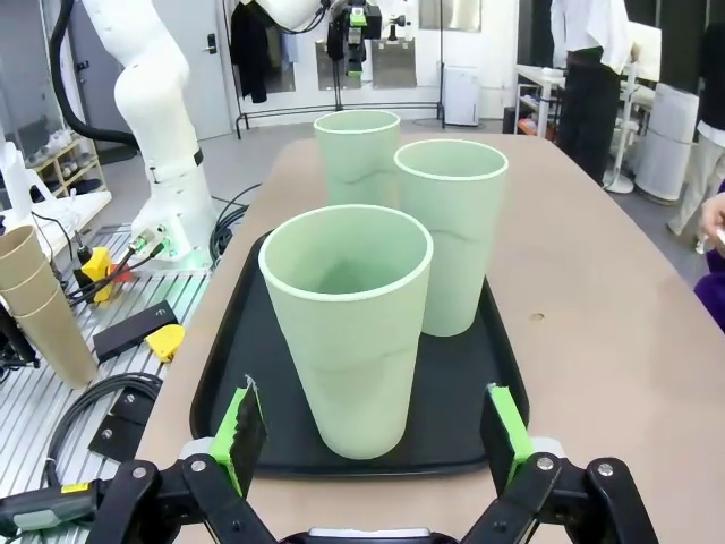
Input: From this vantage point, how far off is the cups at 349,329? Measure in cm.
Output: 18 cm
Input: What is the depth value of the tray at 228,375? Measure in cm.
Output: 34 cm
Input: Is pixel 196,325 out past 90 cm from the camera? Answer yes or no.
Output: no
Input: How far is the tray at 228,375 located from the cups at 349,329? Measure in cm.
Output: 20 cm
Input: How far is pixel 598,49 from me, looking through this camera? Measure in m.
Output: 1.59 m
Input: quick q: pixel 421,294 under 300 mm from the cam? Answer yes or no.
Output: yes
